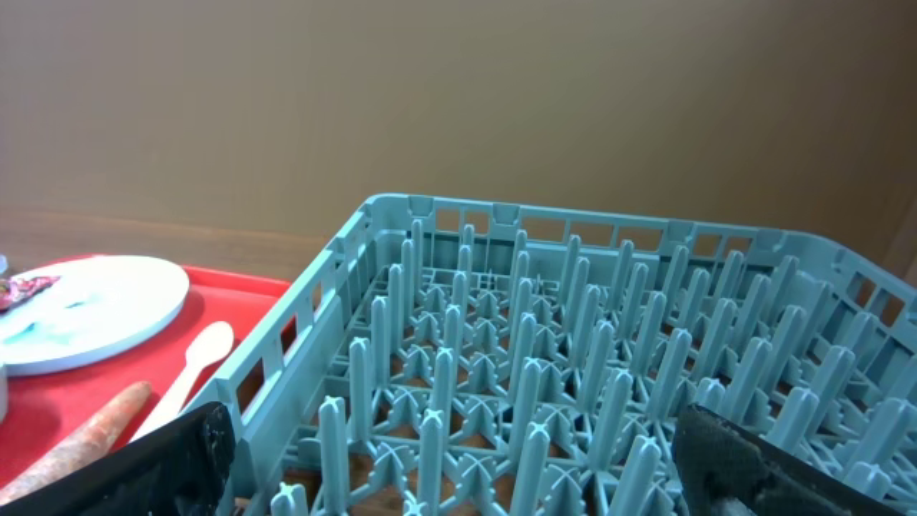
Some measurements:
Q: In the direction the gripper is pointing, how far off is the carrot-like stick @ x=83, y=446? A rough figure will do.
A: 13cm or so.
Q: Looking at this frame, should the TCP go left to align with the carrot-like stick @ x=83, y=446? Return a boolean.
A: True
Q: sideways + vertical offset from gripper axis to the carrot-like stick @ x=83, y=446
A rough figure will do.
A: Move 22cm left and 15cm down.
